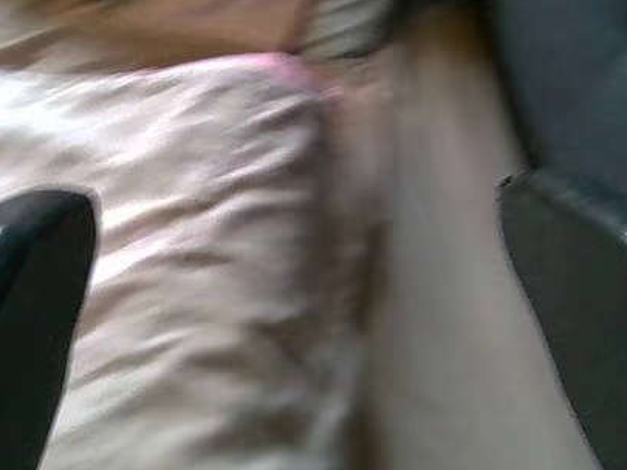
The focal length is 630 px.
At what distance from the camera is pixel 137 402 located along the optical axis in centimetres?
25.8

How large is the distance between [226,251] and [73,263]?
8.86 inches

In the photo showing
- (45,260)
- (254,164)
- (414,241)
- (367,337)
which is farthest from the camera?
(414,241)

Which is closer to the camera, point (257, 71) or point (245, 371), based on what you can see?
point (245, 371)

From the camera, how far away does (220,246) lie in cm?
31.6

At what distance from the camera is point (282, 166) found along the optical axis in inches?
14.53

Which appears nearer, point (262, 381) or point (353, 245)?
point (262, 381)

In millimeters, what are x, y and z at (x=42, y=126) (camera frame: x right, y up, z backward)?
(-180, 72, -401)

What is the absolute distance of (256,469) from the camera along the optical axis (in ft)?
0.83

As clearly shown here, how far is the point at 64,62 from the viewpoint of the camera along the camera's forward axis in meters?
0.66

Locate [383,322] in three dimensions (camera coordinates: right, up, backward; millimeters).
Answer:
(47, -60, -433)

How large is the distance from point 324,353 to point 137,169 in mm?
151

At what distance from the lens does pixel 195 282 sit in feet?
0.98

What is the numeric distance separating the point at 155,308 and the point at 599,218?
9.47 inches

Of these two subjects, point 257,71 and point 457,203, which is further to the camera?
point 457,203

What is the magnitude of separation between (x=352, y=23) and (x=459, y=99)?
14.5 cm

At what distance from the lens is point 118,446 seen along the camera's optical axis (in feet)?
0.81

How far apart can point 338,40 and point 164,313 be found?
454mm

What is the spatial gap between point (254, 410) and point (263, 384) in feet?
0.05

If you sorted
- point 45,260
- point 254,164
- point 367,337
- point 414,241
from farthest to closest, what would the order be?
point 414,241 > point 367,337 > point 254,164 > point 45,260

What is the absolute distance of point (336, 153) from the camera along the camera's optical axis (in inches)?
16.82

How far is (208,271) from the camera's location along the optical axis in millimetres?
305

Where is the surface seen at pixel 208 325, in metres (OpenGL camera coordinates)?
(-0.049, -0.041, -0.285)
